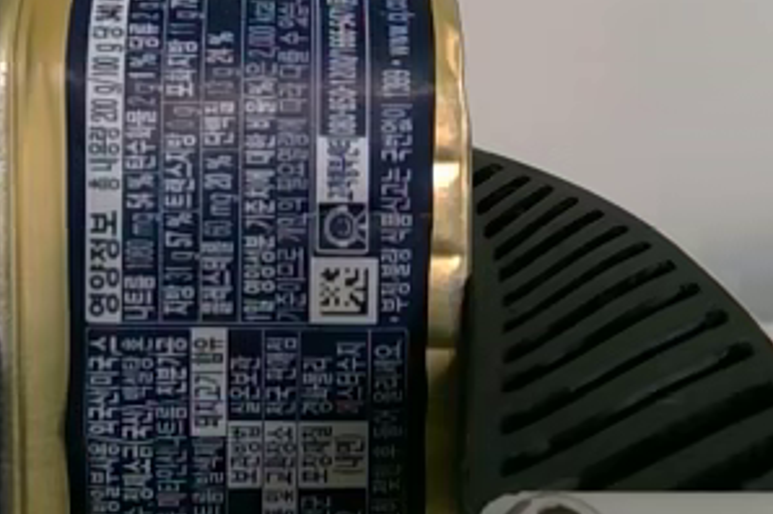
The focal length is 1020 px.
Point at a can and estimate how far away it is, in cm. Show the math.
Position in the image: (224, 388)
Edges: (1, 366), (452, 366)
Size in pixels = 452 - 1 = 451 px
Real size ~ 4.4 cm
Distance from the camera = focal length * real size / size in pixels = 1020 * 4.4 / 451 = 10.0 cm
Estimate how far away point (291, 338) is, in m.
0.099
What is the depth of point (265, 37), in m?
0.099
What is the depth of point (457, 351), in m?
0.100
